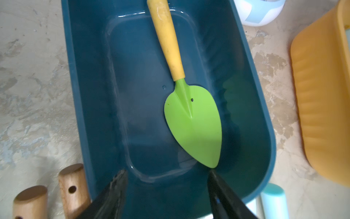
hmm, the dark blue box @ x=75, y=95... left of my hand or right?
left
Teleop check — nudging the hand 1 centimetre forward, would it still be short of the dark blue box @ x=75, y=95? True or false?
true
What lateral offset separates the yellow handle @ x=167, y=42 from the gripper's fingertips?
0.3 centimetres to the left
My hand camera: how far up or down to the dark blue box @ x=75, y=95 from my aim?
5.1 centimetres up
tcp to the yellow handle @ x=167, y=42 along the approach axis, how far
approx. 10.0 centimetres
